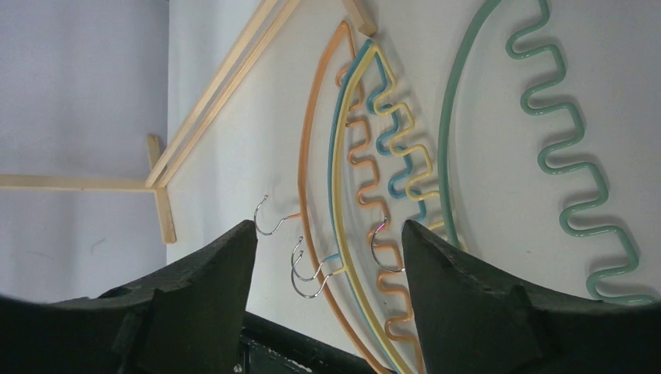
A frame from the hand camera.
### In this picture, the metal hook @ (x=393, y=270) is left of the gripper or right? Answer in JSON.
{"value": "right"}

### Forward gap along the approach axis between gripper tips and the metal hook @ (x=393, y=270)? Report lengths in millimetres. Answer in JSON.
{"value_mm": 70}

